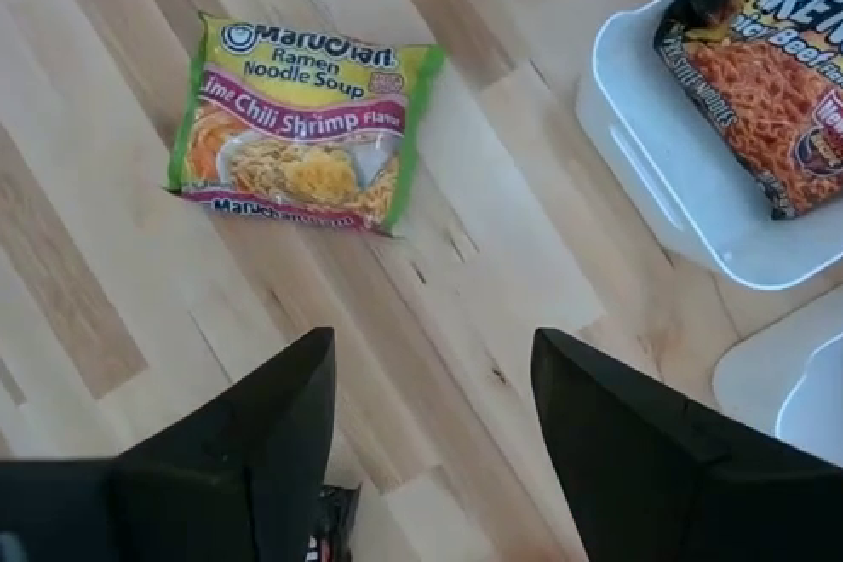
Q1. Which way across the photo must the green packet located at (293, 120) be dragged so that it reaches the dark packet located at (787, 87)? Answer right or left.
A1. Right.

Q2. After the gripper moves 87 millimetres in its pointing direction, are the fingertips short of the point level with the dark packet located at (787, 87)? Yes or no?
A2. Yes.

Q3. Does pushing the gripper 300 millimetres ahead make its fingertips undershoot the green packet located at (293, 120)? Yes or no?
A3. No.

